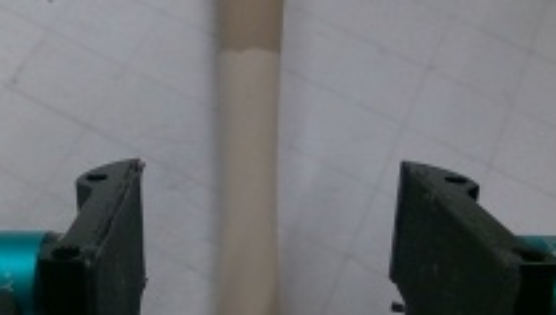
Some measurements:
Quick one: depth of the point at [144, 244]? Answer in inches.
5.2
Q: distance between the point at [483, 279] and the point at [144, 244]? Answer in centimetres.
7.9
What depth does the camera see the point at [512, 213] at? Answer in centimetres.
15.0
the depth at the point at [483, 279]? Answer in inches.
3.0
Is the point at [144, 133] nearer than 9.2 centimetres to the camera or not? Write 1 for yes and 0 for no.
0
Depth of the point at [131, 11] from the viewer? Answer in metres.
0.155
